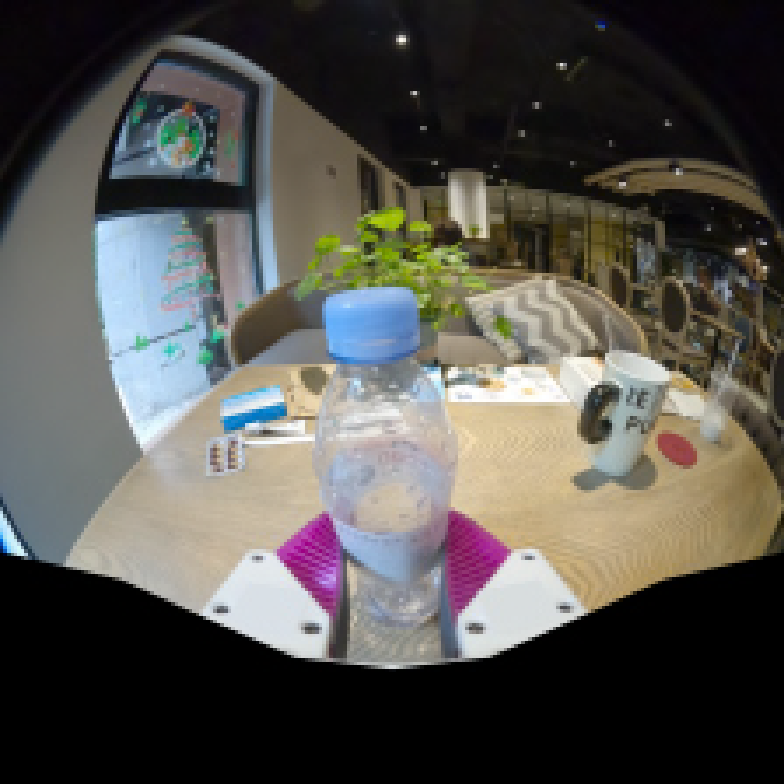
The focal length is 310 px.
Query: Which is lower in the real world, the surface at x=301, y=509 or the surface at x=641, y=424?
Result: The surface at x=301, y=509
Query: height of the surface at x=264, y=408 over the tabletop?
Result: 2.4 centimetres
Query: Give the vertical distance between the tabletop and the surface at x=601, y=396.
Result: 10.5 centimetres
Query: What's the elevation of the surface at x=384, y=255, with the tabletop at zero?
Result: 21.9 centimetres
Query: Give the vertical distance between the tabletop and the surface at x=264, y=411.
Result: 2.0 centimetres
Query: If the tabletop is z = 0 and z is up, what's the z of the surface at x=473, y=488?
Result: 0.0 centimetres
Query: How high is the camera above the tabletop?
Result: 23.1 centimetres
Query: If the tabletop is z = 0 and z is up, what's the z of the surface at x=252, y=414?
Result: 1.9 centimetres
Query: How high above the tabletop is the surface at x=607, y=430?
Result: 6.3 centimetres
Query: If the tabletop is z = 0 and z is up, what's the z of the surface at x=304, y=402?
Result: 1.6 centimetres
